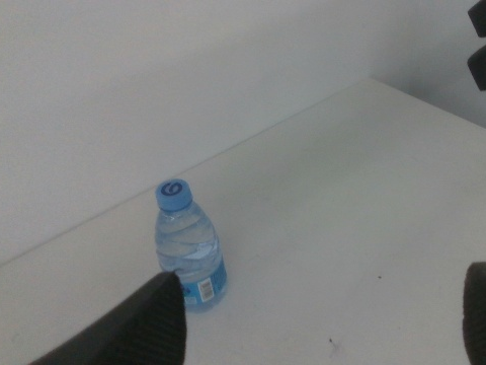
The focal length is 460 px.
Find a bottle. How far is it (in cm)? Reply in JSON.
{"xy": [189, 253], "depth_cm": 45.6}
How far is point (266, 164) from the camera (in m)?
0.726
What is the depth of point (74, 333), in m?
0.505
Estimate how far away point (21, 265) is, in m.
0.584
